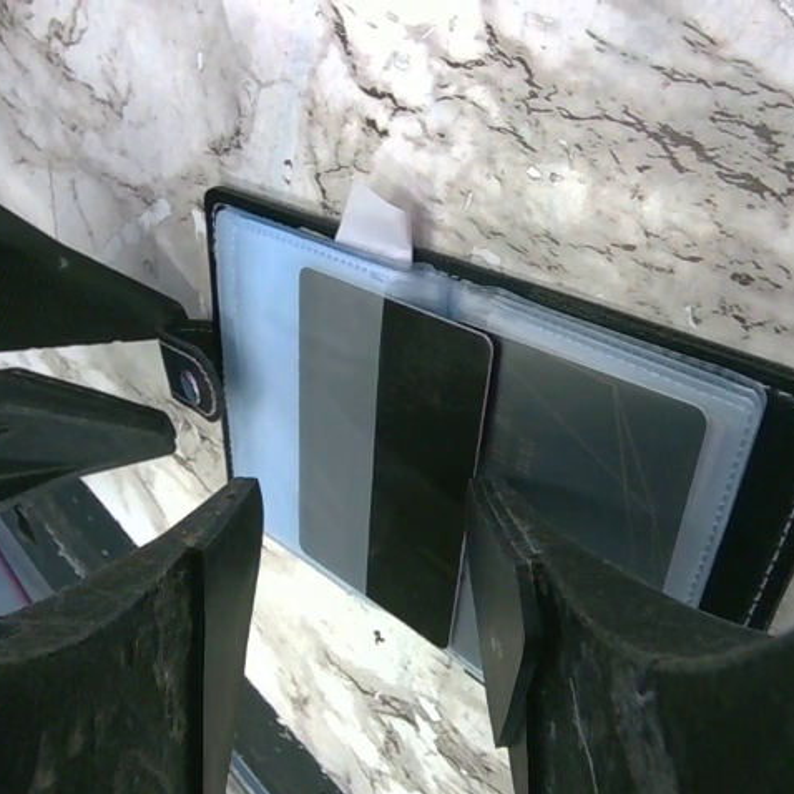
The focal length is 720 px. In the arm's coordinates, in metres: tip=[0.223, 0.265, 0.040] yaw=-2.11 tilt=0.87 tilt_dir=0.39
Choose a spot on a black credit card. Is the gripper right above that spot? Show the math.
Black credit card: at (396, 364)
Where the gripper would land: (433, 457)
Gap right in the picture ≈ -0.010 m
Gap up in the picture ≈ 0.019 m
Picture right, in the arm's axes = (cos(yaw), sin(yaw)) = (cos(-2.11), sin(-2.11)) = (-0.513, -0.858)
Picture up, in the arm's axes = (-sin(yaw), cos(yaw)) = (0.858, -0.513)
Move = gap right * picture right + gap up * picture up = -0.010 * (-0.513, -0.858) + 0.019 * (0.858, -0.513) = (0.021, -0.001) m
Target = tip + move = (0.223, 0.265) + (0.021, -0.001) = (0.244, 0.264) m
Distance to move = sqrt(0.021^2 + (-0.001)^2) = 0.021 m
Lined up (within 0.02 m)? 0.021 >= 0.02, so no
